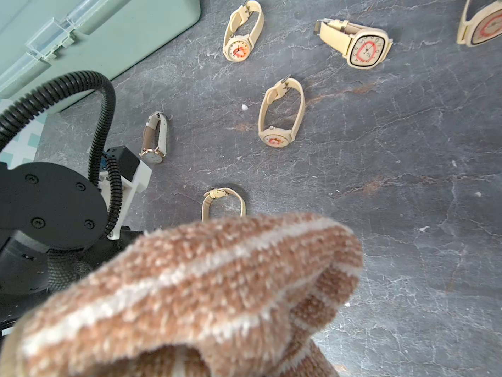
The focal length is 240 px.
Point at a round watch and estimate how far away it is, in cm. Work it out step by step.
Pixel: (274, 136)
Edge pixels: (271, 146), (292, 78)
Size in pixels = √((292 - 271)² + (146 - 78)²) = 71 px
Physical size ≈ 8.0 cm
Distance from the camera = focal length · physical size / size in pixels = 240 · 8.0 / 71 = 27.0 cm
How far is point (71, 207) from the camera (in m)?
0.146
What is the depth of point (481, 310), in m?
0.194
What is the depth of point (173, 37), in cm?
38.9
